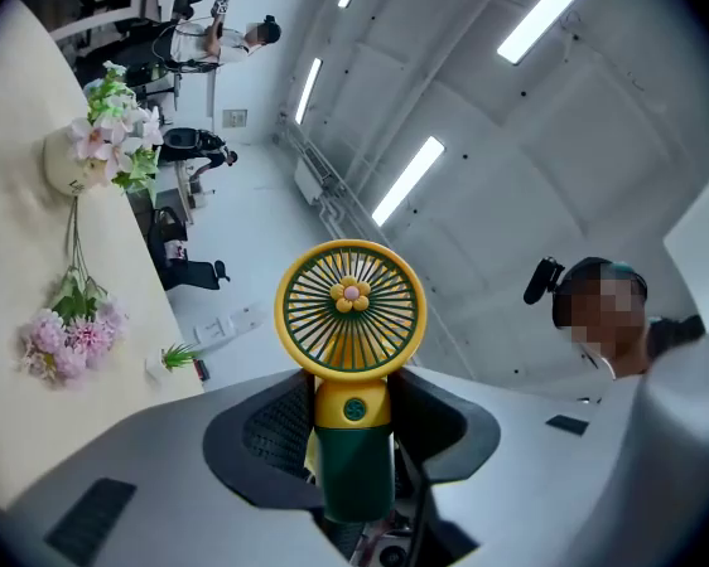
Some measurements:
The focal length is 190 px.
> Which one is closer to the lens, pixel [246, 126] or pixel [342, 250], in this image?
pixel [342, 250]
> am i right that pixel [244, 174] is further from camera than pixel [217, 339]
yes
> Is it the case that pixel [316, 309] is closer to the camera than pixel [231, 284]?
yes
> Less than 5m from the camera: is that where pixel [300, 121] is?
yes
